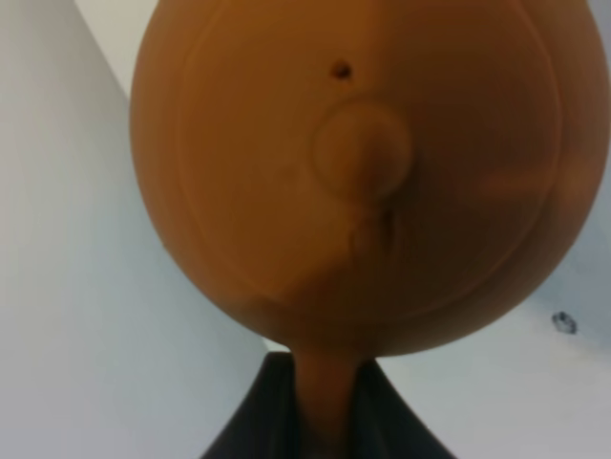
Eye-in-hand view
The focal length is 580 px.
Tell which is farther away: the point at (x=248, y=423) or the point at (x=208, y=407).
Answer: The point at (x=208, y=407) is the farther one.
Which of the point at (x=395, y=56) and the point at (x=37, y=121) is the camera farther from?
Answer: The point at (x=37, y=121), by depth.
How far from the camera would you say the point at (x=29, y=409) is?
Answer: 0.355m.
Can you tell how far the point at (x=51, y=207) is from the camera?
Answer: Roughly 0.372m from the viewpoint.
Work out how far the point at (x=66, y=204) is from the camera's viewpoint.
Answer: 0.378m from the camera.
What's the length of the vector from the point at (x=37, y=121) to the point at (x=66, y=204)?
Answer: Roughly 0.055m.
